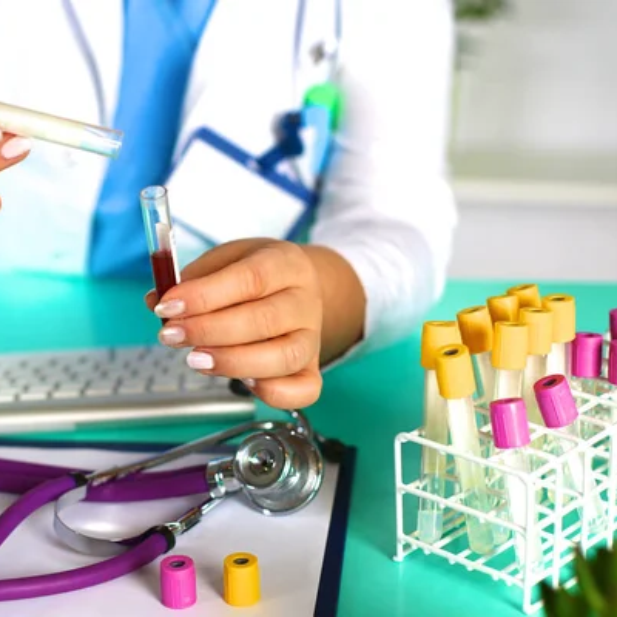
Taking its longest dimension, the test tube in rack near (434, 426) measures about 10.2 centimetres.
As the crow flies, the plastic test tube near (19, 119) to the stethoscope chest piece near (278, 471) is 21.2 centimetres.
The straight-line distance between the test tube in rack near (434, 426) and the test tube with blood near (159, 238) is 15.5 centimetres.
